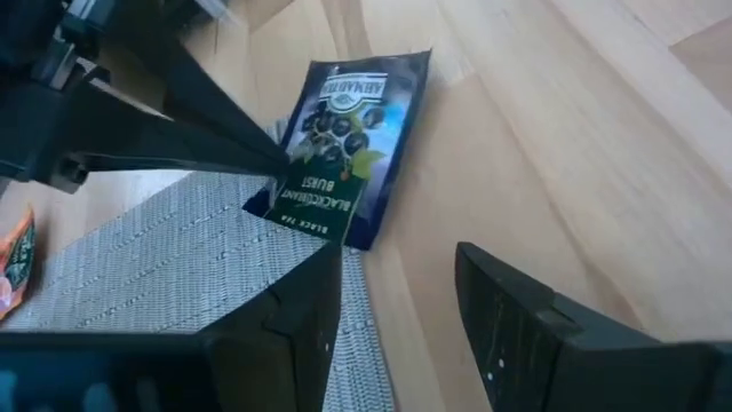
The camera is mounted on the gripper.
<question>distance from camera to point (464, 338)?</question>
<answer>about 10.2 cm</answer>
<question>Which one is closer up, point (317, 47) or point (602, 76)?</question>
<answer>point (602, 76)</answer>
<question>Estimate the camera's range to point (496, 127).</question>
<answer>about 11.7 cm</answer>
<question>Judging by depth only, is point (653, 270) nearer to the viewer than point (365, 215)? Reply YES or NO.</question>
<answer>YES</answer>
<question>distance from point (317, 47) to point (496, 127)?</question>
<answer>about 9.9 cm</answer>
